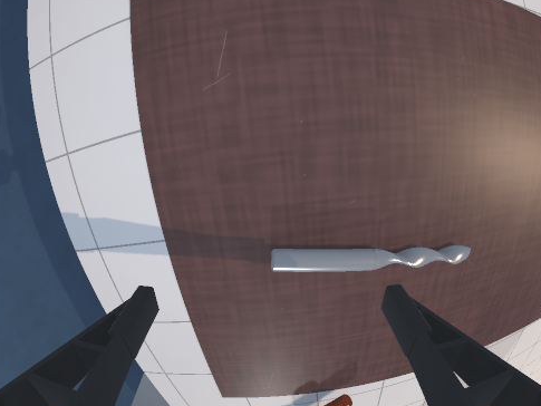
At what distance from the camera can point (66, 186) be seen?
0.116 m

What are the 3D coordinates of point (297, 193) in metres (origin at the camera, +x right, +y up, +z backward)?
(0.012, 0.004, -0.118)

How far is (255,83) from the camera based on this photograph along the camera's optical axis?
0.103 m

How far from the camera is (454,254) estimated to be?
12.3 cm

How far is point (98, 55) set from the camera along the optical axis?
9.6 centimetres

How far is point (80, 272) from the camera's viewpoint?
1.640 ft

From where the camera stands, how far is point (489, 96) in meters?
0.102

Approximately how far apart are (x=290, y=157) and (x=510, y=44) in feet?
0.465

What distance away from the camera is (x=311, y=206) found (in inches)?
4.74

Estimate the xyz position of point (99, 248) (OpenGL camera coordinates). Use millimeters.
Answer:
(-93, -25, -128)

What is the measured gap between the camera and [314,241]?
0.126 m

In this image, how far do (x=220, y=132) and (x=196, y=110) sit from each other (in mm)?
13

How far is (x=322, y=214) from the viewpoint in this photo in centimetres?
12.2

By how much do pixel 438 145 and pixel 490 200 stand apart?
52 millimetres

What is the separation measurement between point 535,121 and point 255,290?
0.193 metres

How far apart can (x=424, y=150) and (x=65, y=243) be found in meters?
0.630

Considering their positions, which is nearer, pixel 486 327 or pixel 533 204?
pixel 533 204

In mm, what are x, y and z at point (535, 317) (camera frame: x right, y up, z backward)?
(260, -113, -162)

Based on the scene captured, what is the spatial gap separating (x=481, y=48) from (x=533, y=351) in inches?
13.80
